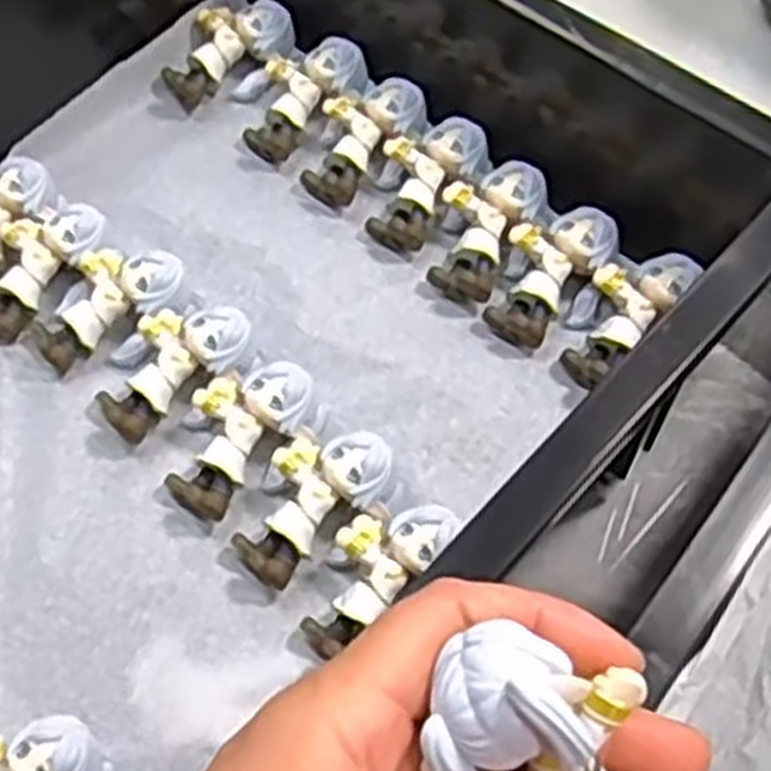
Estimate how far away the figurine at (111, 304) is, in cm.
42.3
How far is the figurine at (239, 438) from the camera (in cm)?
38.9
